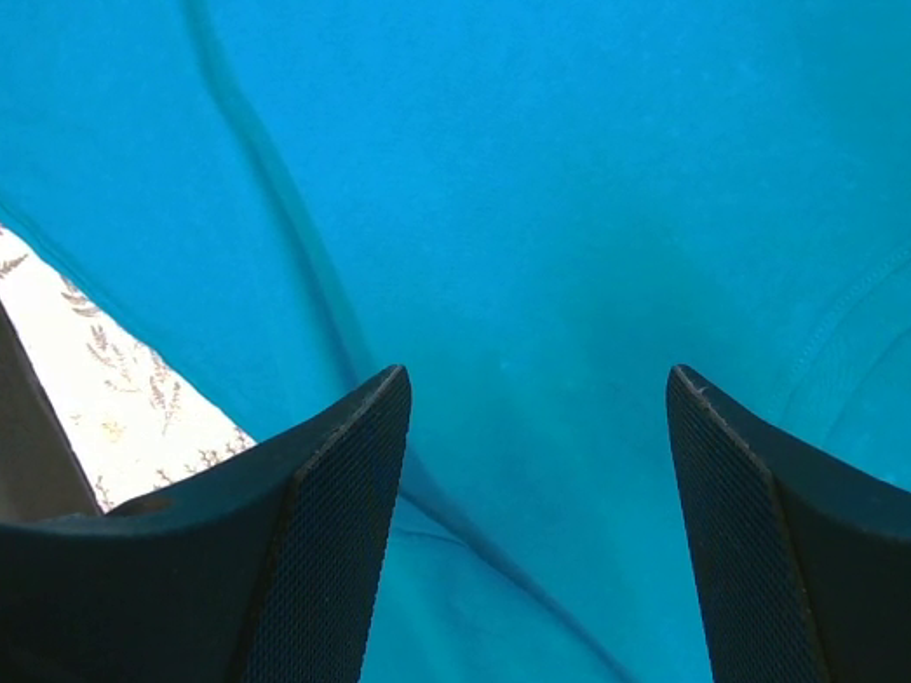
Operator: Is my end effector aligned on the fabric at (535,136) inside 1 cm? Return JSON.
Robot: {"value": false}
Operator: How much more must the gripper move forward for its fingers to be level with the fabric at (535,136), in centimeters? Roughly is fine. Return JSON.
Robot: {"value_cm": 12}
